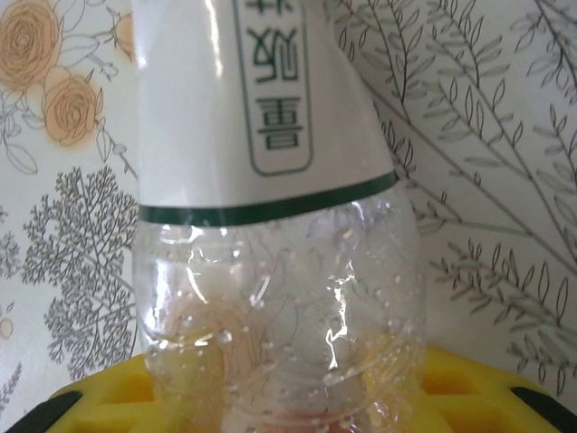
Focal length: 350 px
[INFO] the point at (x=552, y=379) camera range (cm): 8.4
[INFO] estimated depth of the point at (x=33, y=29) (cm): 14.5
[INFO] greater camera distance (the point at (x=62, y=150), the point at (x=299, y=403)): point at (x=62, y=150)
[INFO] closest to lens, the point at (x=24, y=405) or the point at (x=473, y=55): point at (x=473, y=55)
[INFO] estimated depth of the point at (x=501, y=376) (cm): 6.6
